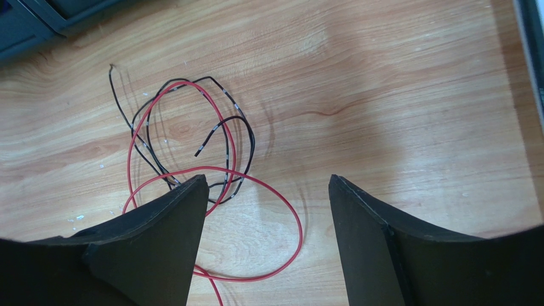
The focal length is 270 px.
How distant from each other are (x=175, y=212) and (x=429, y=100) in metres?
0.142

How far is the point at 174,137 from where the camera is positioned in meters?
0.205

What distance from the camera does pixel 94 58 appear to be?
225 mm

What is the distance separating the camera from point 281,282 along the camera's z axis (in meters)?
0.184

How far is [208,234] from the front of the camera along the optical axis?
200mm

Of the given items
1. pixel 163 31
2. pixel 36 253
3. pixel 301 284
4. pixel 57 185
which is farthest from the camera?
pixel 57 185

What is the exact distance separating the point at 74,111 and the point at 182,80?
113 millimetres

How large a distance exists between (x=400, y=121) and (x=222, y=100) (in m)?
0.114

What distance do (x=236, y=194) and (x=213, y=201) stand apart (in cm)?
1.9

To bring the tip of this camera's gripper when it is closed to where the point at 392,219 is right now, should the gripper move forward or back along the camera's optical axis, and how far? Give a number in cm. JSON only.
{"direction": "back", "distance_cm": 6.4}

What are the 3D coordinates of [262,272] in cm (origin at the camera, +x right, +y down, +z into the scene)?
(-0.4, 8.3, 18.8)

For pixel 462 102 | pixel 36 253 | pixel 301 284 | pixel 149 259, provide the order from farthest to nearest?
pixel 301 284
pixel 462 102
pixel 149 259
pixel 36 253

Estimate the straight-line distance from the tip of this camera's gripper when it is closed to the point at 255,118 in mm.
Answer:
53

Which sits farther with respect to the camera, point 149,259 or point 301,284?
point 301,284

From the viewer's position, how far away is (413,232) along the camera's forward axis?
7.3 centimetres

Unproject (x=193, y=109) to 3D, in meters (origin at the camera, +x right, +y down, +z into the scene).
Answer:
(-0.054, -0.031, 0.198)

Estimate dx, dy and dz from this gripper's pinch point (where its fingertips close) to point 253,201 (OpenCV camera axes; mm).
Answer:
(-10, 17, 38)

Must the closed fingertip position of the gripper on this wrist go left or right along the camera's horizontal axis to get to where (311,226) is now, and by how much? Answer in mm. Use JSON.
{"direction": "right", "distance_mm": 28}

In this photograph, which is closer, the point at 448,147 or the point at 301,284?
the point at 448,147

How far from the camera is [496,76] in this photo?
5.52 inches

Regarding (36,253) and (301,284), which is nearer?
(36,253)

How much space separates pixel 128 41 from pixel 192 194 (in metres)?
0.159

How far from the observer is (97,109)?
8.94 inches

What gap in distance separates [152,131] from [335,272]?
6.50 inches

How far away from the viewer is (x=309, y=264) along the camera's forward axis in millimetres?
177

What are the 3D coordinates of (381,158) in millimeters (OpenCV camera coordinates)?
(66, 4, 160)

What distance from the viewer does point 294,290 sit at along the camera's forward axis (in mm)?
181
